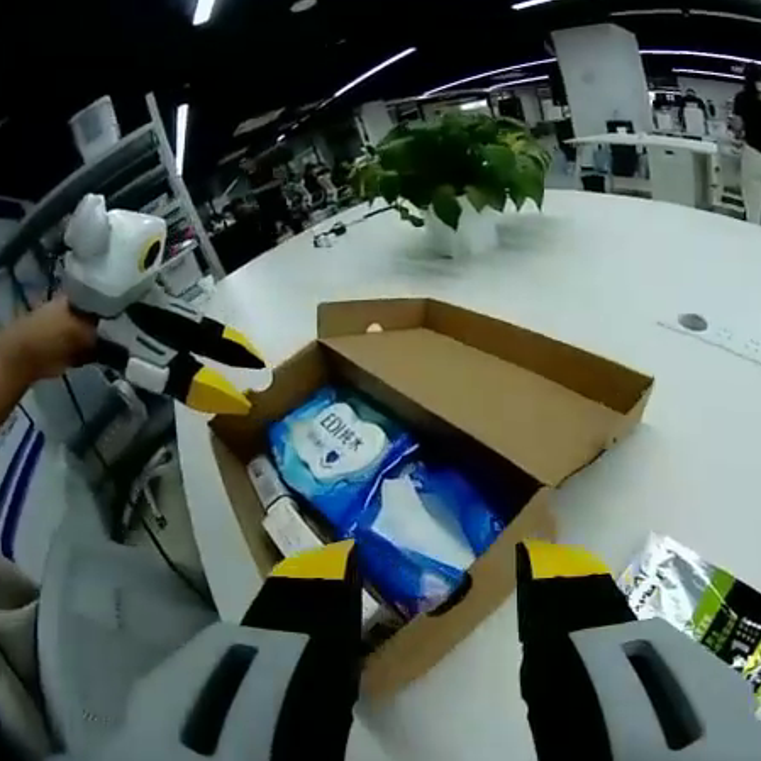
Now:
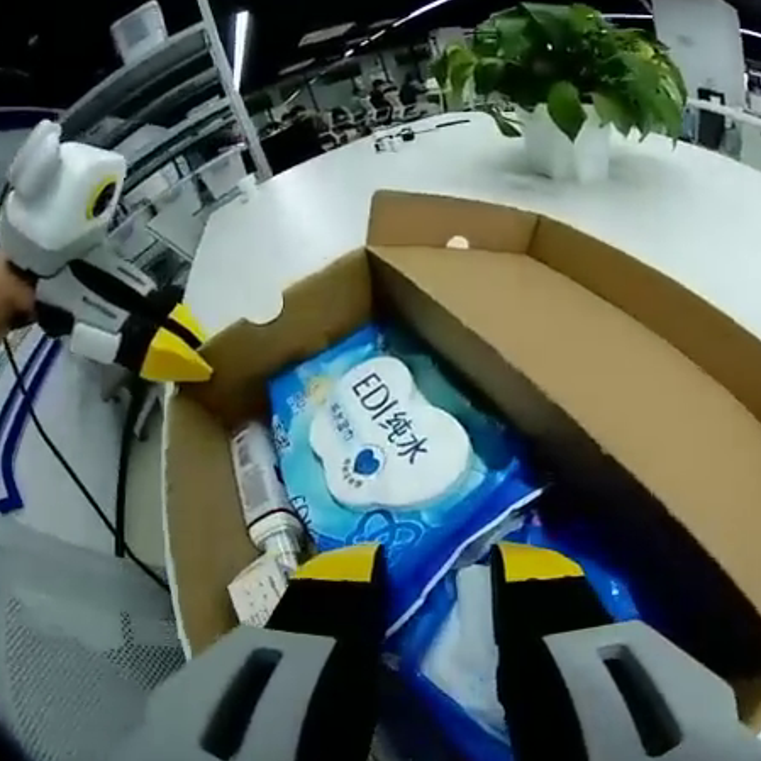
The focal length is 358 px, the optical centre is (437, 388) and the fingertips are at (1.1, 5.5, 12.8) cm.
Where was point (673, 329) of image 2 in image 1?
[518, 356]
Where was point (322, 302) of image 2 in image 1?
[296, 376]
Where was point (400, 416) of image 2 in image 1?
[348, 430]
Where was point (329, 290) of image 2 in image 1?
[300, 368]
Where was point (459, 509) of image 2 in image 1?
[379, 463]
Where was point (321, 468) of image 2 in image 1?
[306, 467]
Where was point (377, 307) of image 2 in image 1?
[329, 375]
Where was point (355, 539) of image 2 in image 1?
[329, 496]
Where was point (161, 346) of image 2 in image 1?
[203, 381]
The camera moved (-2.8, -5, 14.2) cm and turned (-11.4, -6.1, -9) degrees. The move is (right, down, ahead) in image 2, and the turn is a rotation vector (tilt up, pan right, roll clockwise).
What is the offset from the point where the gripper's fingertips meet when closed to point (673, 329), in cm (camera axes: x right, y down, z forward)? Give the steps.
In image 1: (518, 356)
Lens distortion: too large to triangulate
Estimated depth: about 19.4 cm
Right of the camera: about 15.4 cm
Down from the camera: about -3.8 cm
From the fingertips = (right, down, depth) - fingertips = (15.4, -3.8, 19.4) - (1.1, 5.5, 12.8) = (14.3, -9.3, 6.6) cm
Between the fingers? no
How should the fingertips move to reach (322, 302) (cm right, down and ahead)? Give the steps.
In image 1: (296, 376)
Lens distortion: too large to triangulate
Estimated depth: about 21.7 cm
Right of the camera: about -7.4 cm
Down from the camera: about -5.5 cm
From the fingertips = (right, down, depth) - fingertips = (-7.4, -5.5, 21.7) - (1.1, 5.5, 12.8) = (-8.5, -11.0, 8.9) cm
Between the fingers? no
